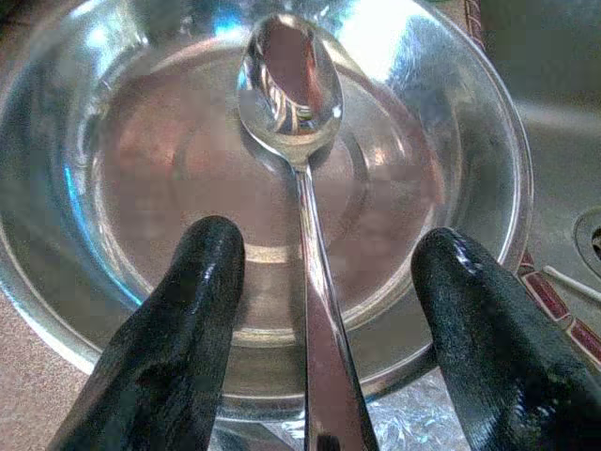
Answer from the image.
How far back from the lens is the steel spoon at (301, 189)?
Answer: 14.2 cm
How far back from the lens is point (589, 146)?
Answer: 37.9 cm
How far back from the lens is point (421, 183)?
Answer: 15.8 cm
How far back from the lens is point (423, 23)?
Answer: 15.4 cm
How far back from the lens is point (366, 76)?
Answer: 17.2 cm
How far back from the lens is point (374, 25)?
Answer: 16.2 cm
